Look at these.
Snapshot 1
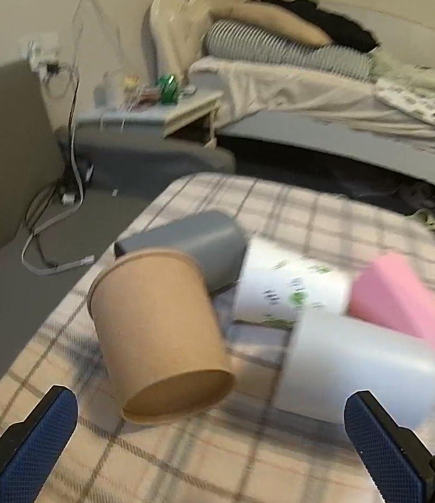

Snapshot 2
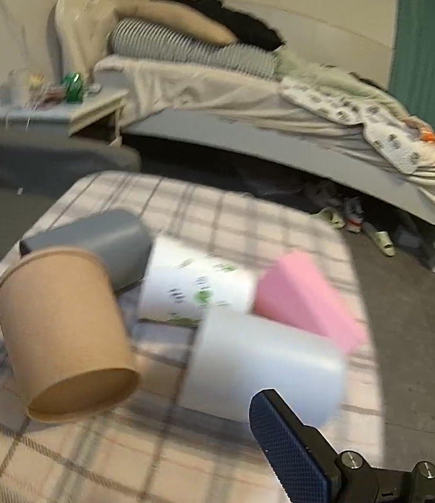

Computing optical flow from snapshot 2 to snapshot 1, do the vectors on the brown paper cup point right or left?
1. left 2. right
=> 2.
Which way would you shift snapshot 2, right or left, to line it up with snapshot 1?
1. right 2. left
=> 1.
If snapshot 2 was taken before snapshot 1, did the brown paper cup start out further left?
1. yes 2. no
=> 1.
